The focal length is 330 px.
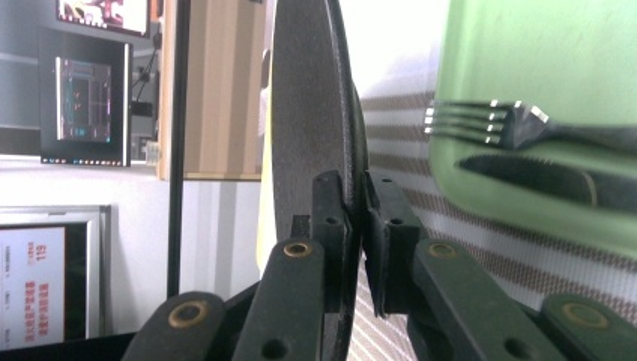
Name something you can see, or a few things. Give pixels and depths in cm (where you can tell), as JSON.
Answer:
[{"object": "green tray", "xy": [541, 44], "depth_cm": 15.4}, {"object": "fork", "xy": [519, 127], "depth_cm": 16.3}, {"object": "plate", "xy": [304, 127]}, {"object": "knife", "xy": [549, 179], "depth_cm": 15.0}]

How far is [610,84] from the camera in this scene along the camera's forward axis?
13.1 cm

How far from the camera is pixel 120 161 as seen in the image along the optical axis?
5.297 feet

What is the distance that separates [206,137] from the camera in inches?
57.01

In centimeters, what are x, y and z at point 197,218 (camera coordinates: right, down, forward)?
(-53.4, 16.7, 143.2)

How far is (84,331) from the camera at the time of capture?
1.240 meters

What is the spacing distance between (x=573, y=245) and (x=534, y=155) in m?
0.044

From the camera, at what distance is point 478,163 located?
0.182 metres

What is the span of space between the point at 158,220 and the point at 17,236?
0.442 metres

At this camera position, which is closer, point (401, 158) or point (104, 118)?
point (401, 158)

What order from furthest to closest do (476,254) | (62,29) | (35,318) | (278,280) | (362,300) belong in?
(62,29)
(35,318)
(362,300)
(476,254)
(278,280)

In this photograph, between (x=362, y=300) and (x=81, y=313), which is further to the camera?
(x=81, y=313)

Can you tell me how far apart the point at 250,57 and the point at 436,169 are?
1491 mm

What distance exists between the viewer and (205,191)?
144.2 cm

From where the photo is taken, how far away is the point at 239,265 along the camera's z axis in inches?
59.92

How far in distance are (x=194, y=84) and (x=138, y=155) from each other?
55.8 centimetres

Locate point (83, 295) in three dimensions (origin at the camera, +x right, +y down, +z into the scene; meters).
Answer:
(-0.895, 0.435, 1.227)

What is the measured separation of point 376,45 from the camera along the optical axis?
273 mm
